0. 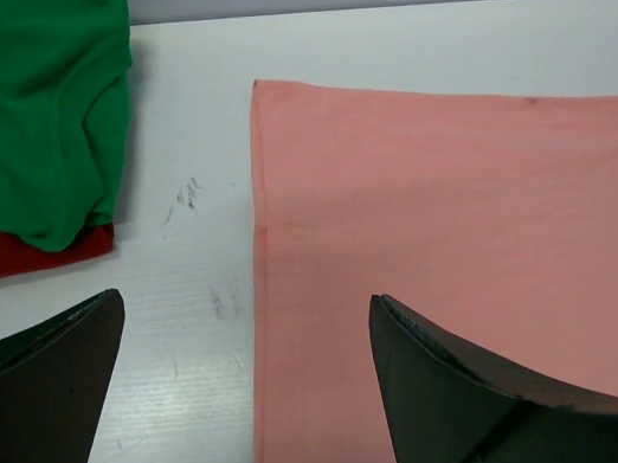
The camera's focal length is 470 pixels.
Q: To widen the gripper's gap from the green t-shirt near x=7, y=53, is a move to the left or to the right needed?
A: right
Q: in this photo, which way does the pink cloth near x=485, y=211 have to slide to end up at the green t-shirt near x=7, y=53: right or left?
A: left
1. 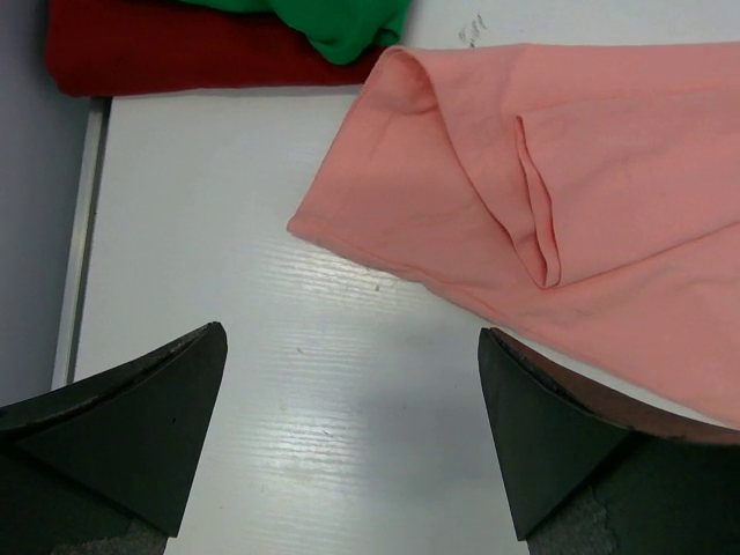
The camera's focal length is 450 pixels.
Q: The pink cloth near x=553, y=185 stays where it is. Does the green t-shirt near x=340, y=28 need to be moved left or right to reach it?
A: right
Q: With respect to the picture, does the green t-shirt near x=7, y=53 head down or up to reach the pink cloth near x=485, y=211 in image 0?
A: down
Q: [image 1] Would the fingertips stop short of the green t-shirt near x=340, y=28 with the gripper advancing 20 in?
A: nope
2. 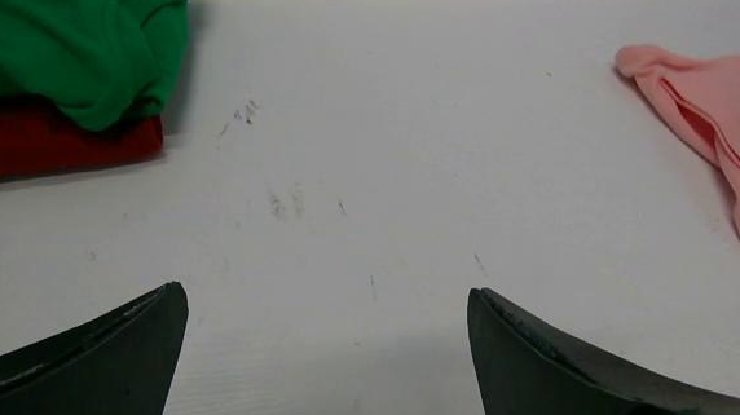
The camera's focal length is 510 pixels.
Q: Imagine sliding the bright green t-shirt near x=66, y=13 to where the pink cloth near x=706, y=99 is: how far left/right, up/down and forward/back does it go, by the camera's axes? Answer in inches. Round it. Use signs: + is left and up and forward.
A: [-17, -1, +4]
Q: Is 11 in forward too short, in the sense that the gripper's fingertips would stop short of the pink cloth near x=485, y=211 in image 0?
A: nope
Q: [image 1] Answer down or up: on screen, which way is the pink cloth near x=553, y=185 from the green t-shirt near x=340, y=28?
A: down
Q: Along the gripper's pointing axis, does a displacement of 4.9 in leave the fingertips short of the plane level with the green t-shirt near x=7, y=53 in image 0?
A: yep
